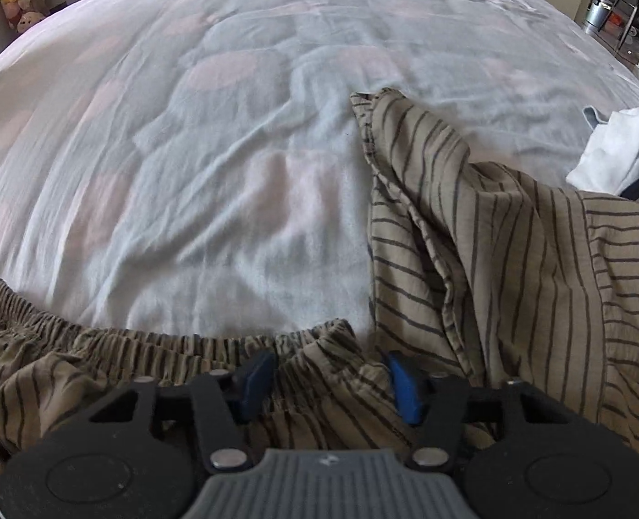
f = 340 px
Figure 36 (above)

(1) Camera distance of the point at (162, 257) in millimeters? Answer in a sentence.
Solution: The range from the camera to the point at (162, 257) is 183 mm.
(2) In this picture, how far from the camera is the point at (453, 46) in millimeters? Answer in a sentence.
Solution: The range from the camera to the point at (453, 46) is 310 mm.
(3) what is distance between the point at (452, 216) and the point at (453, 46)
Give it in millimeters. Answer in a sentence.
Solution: Between the point at (452, 216) and the point at (453, 46), the distance is 282 mm.
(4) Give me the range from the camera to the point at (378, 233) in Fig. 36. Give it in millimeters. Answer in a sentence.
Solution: The camera's distance to the point at (378, 233) in Fig. 36 comes out to 180 mm.
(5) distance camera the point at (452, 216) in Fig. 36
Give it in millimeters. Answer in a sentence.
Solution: The estimated depth of the point at (452, 216) in Fig. 36 from the camera is 155 mm.
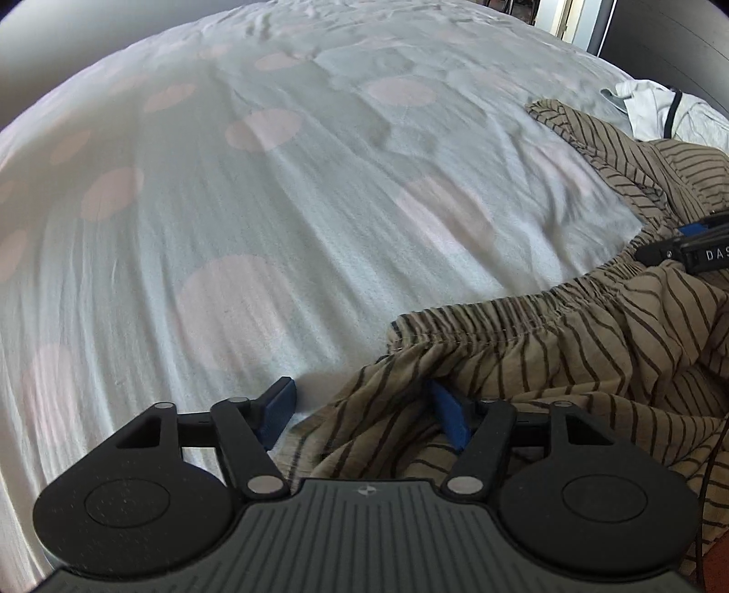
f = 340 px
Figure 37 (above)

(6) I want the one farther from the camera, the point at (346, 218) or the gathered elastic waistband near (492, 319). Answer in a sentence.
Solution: Between the point at (346, 218) and the gathered elastic waistband near (492, 319), the more distant from the lens is the point at (346, 218).
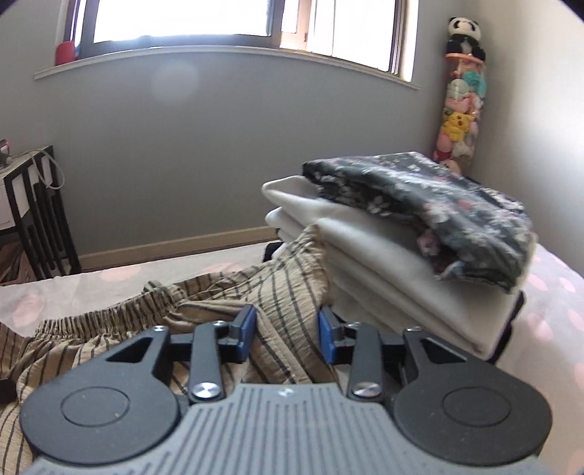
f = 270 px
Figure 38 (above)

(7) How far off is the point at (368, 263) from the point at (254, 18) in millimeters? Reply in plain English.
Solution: Straight-line distance, the point at (254, 18) to the point at (368, 263): 1273 mm.
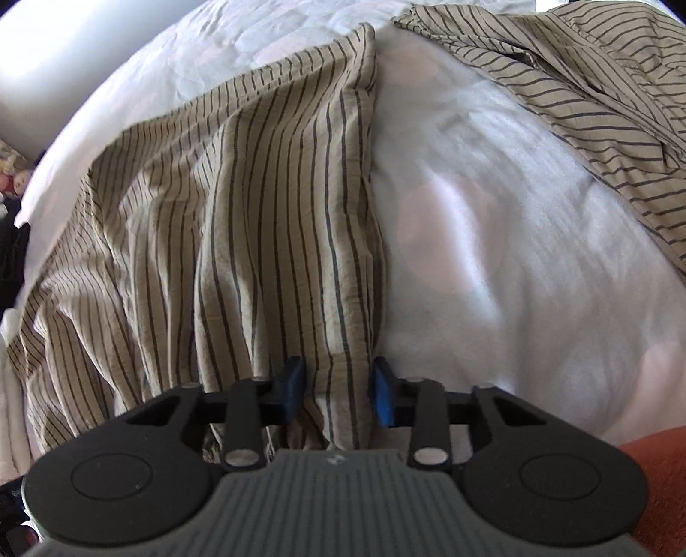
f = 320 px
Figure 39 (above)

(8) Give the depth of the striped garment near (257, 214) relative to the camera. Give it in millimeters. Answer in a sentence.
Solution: Measured from the camera, the striped garment near (257, 214) is 178 mm away.
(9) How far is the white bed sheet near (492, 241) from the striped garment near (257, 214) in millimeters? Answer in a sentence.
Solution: Between the white bed sheet near (492, 241) and the striped garment near (257, 214), the distance is 133 mm.
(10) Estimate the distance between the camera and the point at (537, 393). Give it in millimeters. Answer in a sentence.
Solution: The distance between the lens and the point at (537, 393) is 130 mm.
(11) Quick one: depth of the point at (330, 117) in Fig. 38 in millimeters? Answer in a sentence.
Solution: From where the picture was taken, the point at (330, 117) in Fig. 38 is about 1183 mm away.
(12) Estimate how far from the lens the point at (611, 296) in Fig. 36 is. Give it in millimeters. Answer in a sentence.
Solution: Relative to the camera, the point at (611, 296) in Fig. 36 sits at a depth of 145 mm.
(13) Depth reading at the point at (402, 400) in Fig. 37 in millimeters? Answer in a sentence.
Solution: From the look of it, the point at (402, 400) in Fig. 37 is 135 mm from the camera.
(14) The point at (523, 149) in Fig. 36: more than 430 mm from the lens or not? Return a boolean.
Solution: False
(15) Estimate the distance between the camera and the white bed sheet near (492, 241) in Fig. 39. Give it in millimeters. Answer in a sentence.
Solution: The z-distance from the camera to the white bed sheet near (492, 241) in Fig. 39 is 161 mm.
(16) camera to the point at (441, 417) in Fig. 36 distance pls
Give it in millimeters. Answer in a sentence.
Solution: Measured from the camera, the point at (441, 417) in Fig. 36 is 69 mm away.
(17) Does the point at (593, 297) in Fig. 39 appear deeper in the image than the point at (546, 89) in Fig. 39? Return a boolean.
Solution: False
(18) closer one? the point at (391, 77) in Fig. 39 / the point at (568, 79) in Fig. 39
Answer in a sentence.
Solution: Between the point at (391, 77) in Fig. 39 and the point at (568, 79) in Fig. 39, the one that comes first in depth is the point at (568, 79) in Fig. 39.
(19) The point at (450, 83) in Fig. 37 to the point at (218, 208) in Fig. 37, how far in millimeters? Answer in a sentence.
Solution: The real-world distance between the point at (450, 83) in Fig. 37 and the point at (218, 208) in Fig. 37 is approximately 291 mm.
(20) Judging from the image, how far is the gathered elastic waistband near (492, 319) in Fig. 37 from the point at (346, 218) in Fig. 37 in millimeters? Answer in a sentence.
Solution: Between the gathered elastic waistband near (492, 319) in Fig. 37 and the point at (346, 218) in Fig. 37, the distance is 107 mm.
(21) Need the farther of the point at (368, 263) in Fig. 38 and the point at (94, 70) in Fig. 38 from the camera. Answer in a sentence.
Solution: Between the point at (368, 263) in Fig. 38 and the point at (94, 70) in Fig. 38, the object deeper in the scene is the point at (94, 70) in Fig. 38.
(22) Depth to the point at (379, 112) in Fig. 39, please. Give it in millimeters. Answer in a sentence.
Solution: The distance between the lens and the point at (379, 112) in Fig. 39 is 218 mm.
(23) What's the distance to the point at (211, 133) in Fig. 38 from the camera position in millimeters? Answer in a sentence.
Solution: The depth of the point at (211, 133) in Fig. 38 is 1014 mm.
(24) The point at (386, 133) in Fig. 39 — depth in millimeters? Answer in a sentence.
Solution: Seen from the camera, the point at (386, 133) in Fig. 39 lies at a depth of 209 mm.
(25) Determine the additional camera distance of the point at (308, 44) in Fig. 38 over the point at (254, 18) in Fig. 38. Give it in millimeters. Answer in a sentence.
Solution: Depth-wise, the point at (308, 44) in Fig. 38 exceeds the point at (254, 18) in Fig. 38 by 148 mm.
